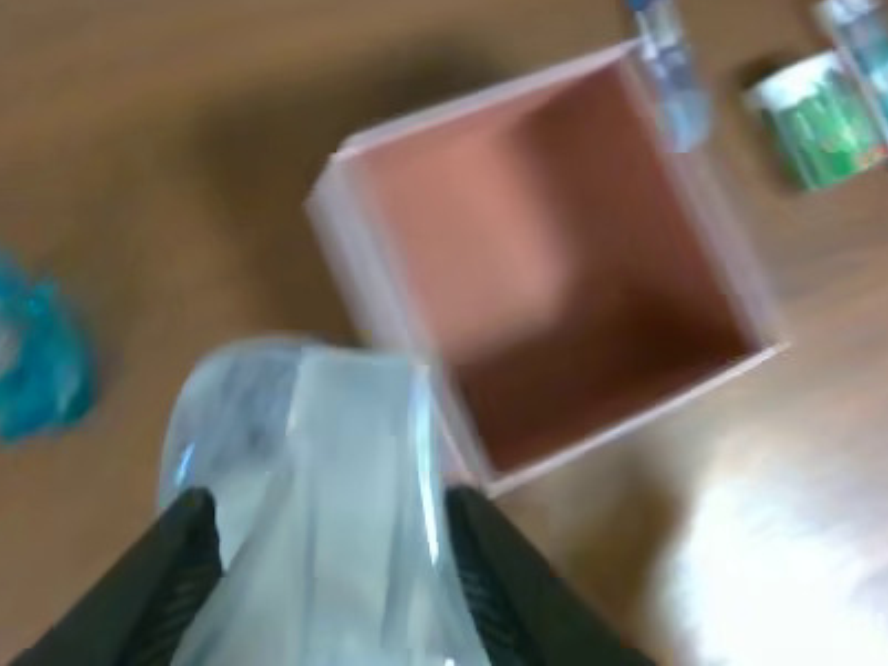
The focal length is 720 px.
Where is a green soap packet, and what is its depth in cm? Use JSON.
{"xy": [807, 100], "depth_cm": 51.0}
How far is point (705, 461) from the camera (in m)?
0.474
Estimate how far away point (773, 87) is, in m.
0.509
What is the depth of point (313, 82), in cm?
47.9
